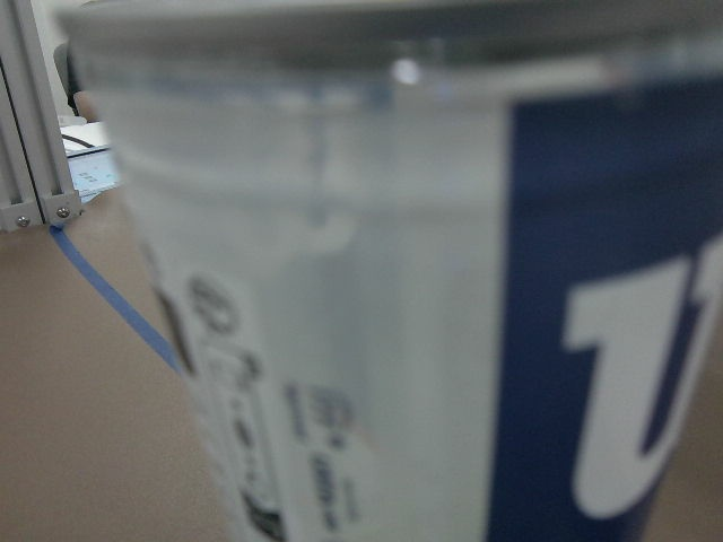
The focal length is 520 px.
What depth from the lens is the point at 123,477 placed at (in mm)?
250

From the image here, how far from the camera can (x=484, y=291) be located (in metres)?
0.176

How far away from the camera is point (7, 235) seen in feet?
1.465

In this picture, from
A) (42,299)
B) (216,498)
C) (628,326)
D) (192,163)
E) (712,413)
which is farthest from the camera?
(42,299)

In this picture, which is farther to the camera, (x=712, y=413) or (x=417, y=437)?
(x=712, y=413)

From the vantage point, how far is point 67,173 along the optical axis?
46.2 cm

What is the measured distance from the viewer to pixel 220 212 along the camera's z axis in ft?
0.674

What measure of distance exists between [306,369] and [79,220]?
389 mm

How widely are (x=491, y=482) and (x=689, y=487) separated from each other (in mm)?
152

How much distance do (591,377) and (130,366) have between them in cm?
25.7

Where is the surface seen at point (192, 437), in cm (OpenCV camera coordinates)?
(-8.8, 8.5, 27.2)

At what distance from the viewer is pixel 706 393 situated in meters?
0.317

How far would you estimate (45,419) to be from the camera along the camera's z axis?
0.913 ft

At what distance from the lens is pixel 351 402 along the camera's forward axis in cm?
17.3

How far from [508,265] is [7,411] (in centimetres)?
27.4

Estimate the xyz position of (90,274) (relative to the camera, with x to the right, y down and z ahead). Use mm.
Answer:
(-208, 1, 403)

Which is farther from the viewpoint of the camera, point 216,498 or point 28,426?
point 28,426

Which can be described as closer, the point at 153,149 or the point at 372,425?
the point at 372,425

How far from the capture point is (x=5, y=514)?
0.755ft

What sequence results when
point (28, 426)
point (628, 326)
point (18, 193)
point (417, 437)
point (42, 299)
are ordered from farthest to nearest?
point (18, 193)
point (42, 299)
point (28, 426)
point (628, 326)
point (417, 437)

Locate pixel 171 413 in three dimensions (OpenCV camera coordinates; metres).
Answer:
(-0.104, 0.077, 0.286)

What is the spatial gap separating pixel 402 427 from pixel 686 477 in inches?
7.28
